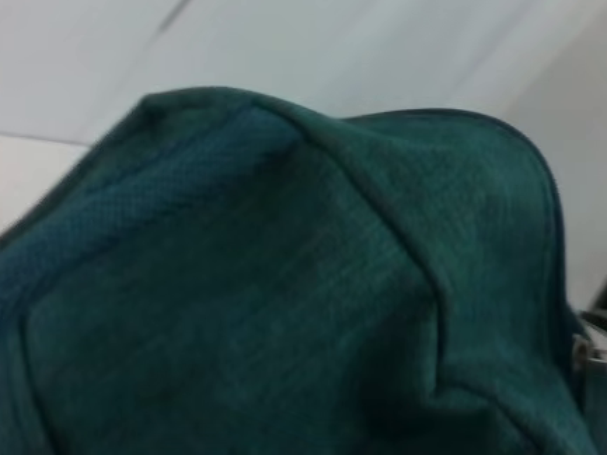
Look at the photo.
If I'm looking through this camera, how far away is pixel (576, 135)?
About 1423 mm.
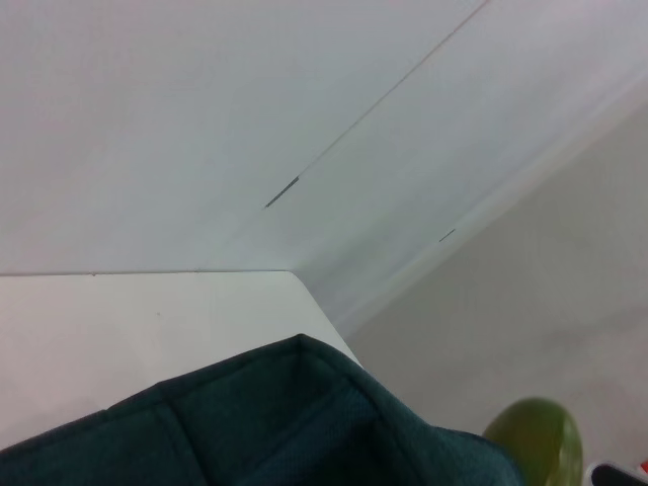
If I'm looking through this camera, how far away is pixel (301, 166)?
About 538 mm.
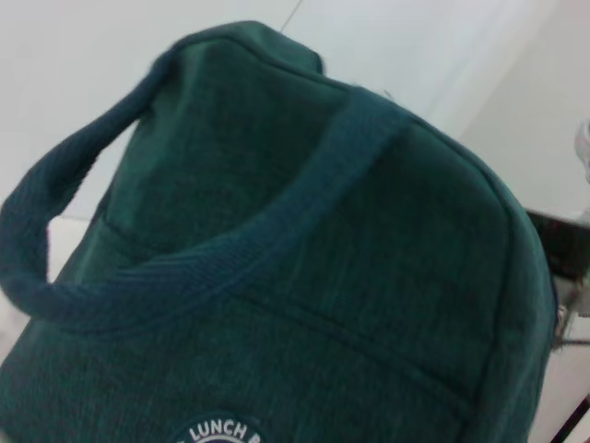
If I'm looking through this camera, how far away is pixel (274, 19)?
About 565 mm.
